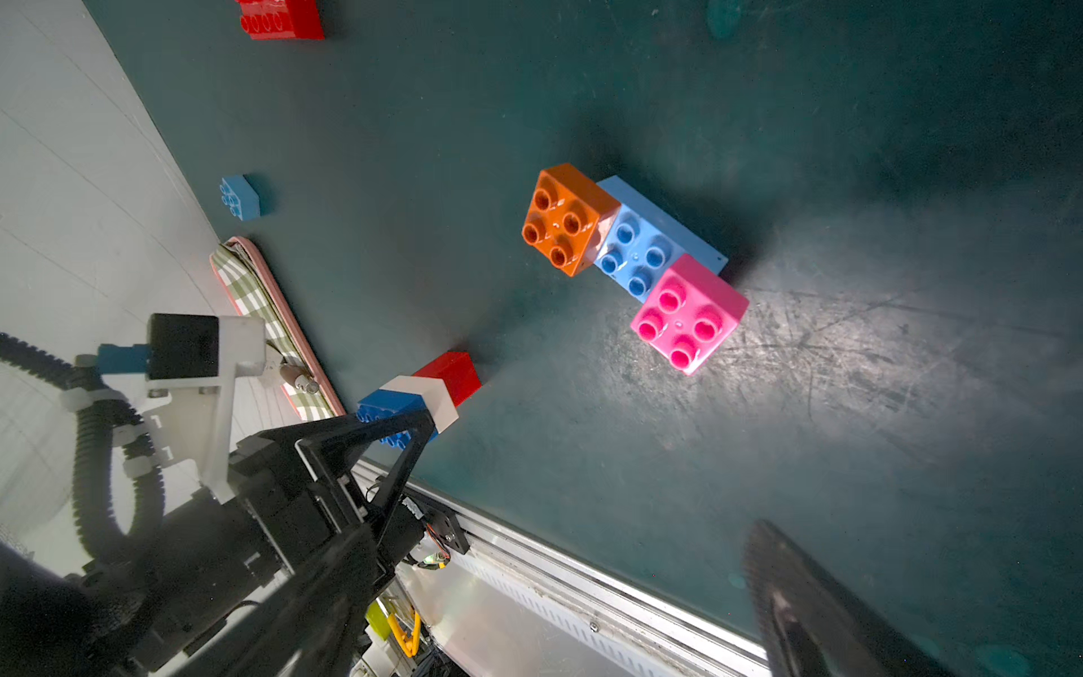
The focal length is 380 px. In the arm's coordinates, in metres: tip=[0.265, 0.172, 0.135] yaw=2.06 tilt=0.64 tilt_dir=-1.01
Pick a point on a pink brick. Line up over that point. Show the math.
Pink brick: at (689, 313)
Where the gripper would land: (675, 376)
Offset right in the picture ~ 0.000 m
Offset up in the picture ~ 0.026 m
Picture right, in the arm's axes = (cos(yaw), sin(yaw)) = (cos(2.06), sin(2.06)) = (-0.470, 0.883)
Picture up, in the arm's axes = (-sin(yaw), cos(yaw)) = (-0.883, -0.470)
Move = offset right * picture right + offset up * picture up = 0.000 * (-0.470, 0.883) + 0.026 * (-0.883, -0.470) = (-0.023, -0.012) m
Goal = tip + move = (0.265, 0.172) + (-0.023, -0.012) = (0.242, 0.160) m
Length of the move = sqrt((-0.023)**2 + (-0.012)**2) = 0.026 m
Lined up before the move (within 0.02 m)? 0.026 >= 0.02, so no
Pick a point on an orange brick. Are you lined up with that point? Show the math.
Orange brick: at (566, 219)
Where the gripper would land: (675, 376)
Offset right in the picture ~ -0.054 m
Offset up in the picture ~ 0.052 m
Picture right, in the arm's axes = (cos(yaw), sin(yaw)) = (cos(2.06), sin(2.06)) = (-0.470, 0.883)
Picture up, in the arm's axes = (-sin(yaw), cos(yaw)) = (-0.883, -0.470)
Move = offset right * picture right + offset up * picture up = -0.054 * (-0.470, 0.883) + 0.052 * (-0.883, -0.470) = (-0.021, -0.072) m
Goal = tip + move = (0.265, 0.172) + (-0.021, -0.072) = (0.244, 0.100) m
Length of the move = sqrt((-0.021)**2 + (-0.072)**2) = 0.075 m
Lined up (within 0.02 m)? 0.075 >= 0.02, so no
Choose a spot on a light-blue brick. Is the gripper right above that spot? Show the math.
Light-blue brick: at (641, 246)
Where the gripper would land: (675, 376)
Offset right in the picture ~ -0.029 m
Offset up in the picture ~ 0.041 m
Picture right, in the arm's axes = (cos(yaw), sin(yaw)) = (cos(2.06), sin(2.06)) = (-0.470, 0.883)
Picture up, in the arm's axes = (-sin(yaw), cos(yaw)) = (-0.883, -0.470)
Move = offset right * picture right + offset up * picture up = -0.029 * (-0.470, 0.883) + 0.041 * (-0.883, -0.470) = (-0.023, -0.045) m
Goal = tip + move = (0.265, 0.172) + (-0.023, -0.045) = (0.242, 0.127) m
Length of the move = sqrt((-0.023)**2 + (-0.045)**2) = 0.051 m
Lined up (within 0.02 m)? 0.051 >= 0.02, so no
